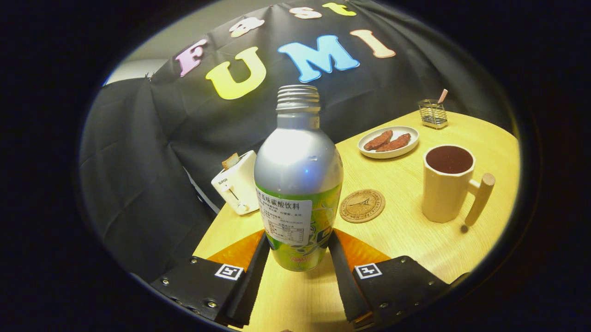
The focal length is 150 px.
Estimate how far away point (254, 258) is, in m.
0.09
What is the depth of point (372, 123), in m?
0.63
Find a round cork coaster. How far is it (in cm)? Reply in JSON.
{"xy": [362, 205], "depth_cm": 27.4}
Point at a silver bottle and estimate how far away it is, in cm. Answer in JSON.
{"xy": [298, 170], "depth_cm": 7.7}
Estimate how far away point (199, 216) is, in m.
0.68
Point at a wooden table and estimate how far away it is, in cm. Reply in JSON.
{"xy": [415, 240], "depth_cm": 15.0}
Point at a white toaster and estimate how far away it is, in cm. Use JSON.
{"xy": [238, 183], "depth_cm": 36.9}
